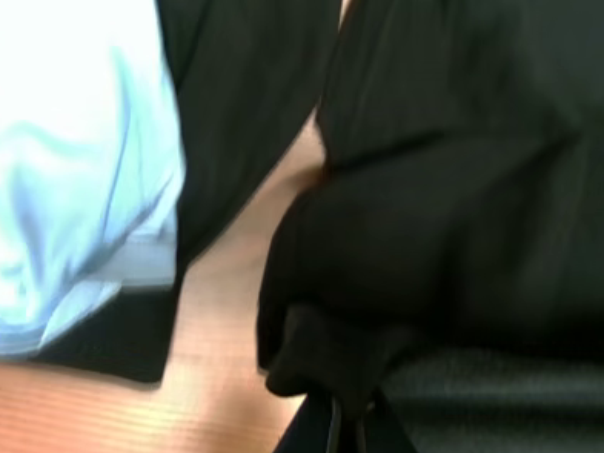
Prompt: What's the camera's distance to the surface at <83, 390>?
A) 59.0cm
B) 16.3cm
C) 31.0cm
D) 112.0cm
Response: C

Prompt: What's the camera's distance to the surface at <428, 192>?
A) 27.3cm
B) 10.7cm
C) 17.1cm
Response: A

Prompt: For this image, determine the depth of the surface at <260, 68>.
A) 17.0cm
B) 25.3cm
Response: B

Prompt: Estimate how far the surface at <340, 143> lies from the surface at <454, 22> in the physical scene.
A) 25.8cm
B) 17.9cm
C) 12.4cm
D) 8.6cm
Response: D

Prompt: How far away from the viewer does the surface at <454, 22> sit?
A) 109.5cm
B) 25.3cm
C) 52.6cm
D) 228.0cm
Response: B

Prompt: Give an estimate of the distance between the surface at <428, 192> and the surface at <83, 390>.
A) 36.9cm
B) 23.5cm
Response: B

